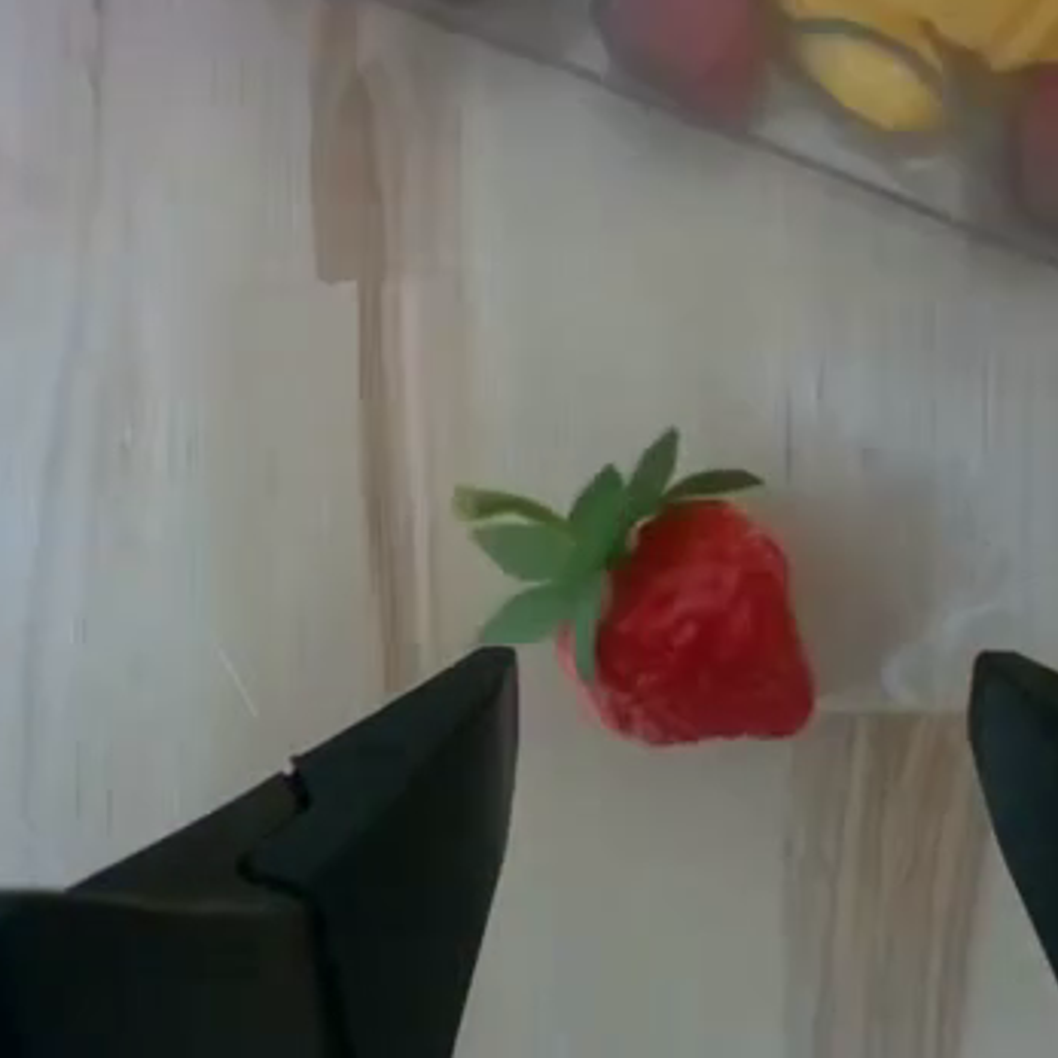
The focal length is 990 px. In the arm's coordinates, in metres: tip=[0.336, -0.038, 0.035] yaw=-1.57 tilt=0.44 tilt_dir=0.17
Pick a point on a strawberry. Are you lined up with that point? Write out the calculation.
Strawberry: pixel (690, 623)
Where the gripper would land: (748, 680)
Offset right in the image ~ -0.007 m
Offset up in the image ~ 0.007 m
Image right, in the arm's axes = (cos(yaw), sin(yaw)) = (cos(-1.57), sin(-1.57)) = (0.001, -1.000)
Image up, in the arm's axes = (-sin(yaw), cos(yaw)) = (1.000, 0.001)
Move = offset right * image right + offset up * image up = -0.007 * (0.001, -1.000) + 0.007 * (1.000, 0.001) = (0.007, 0.007) m
Target = tip + move = (0.336, -0.038) + (0.007, 0.007) = (0.343, -0.031) m
Distance to move = sqrt(0.007**2 + 0.007**2) = 0.010 m
Lined up (within 0.02 m)? 0.010 < 0.02, so yes
